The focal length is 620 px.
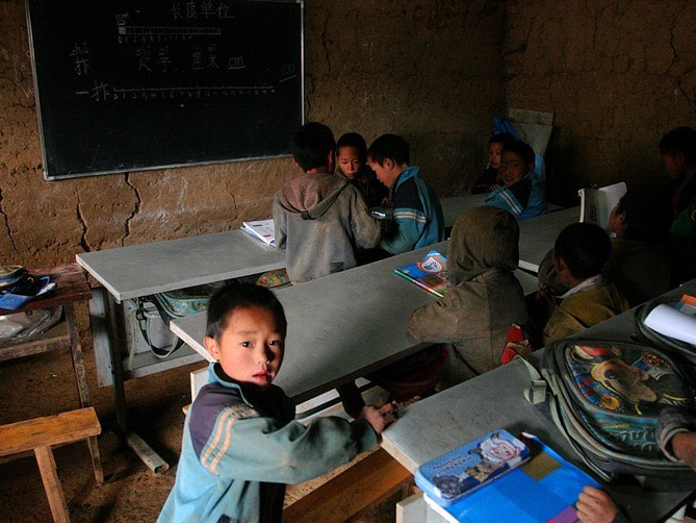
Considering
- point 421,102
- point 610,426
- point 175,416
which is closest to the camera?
point 610,426

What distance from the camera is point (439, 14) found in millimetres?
4809

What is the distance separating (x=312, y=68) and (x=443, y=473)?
359 centimetres

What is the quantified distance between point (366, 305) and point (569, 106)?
3.42 metres

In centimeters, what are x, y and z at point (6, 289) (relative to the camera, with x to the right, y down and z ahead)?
(-131, 11, 242)

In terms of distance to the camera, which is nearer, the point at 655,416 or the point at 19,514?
the point at 655,416

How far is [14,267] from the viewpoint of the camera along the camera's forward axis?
8.35 feet

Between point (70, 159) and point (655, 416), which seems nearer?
point (655, 416)

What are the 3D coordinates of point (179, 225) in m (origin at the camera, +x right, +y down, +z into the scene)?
(-1.09, -0.23, 4.03)

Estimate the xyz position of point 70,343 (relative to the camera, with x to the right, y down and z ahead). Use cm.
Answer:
(-118, 35, 266)

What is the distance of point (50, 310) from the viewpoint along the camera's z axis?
312cm

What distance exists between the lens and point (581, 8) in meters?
4.64

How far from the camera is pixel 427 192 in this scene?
302cm

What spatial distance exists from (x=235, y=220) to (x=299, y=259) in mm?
1611

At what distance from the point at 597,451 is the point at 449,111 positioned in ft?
13.8

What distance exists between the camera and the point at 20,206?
346 cm

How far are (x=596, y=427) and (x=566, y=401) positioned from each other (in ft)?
0.32

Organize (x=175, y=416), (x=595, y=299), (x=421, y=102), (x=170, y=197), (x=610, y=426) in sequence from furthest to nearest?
(x=421, y=102) → (x=170, y=197) → (x=175, y=416) → (x=595, y=299) → (x=610, y=426)

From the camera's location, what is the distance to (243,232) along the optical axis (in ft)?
11.1

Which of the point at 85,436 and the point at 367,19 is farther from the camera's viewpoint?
the point at 367,19

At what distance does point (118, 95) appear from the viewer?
3.59 meters

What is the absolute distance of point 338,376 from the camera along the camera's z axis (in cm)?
178

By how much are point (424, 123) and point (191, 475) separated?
4084 mm
